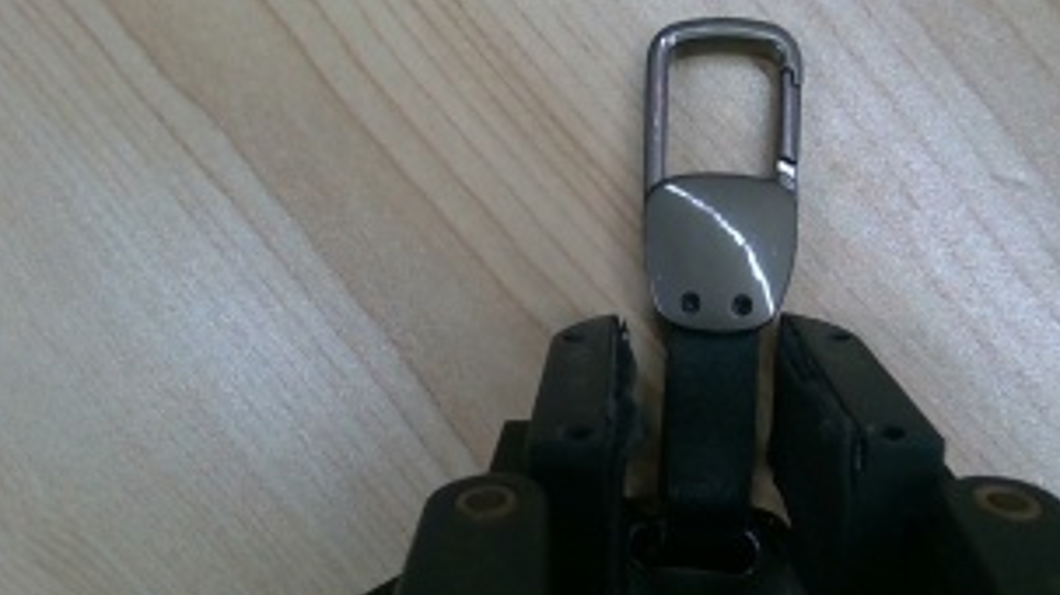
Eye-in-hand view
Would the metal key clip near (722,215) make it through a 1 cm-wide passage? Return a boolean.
false
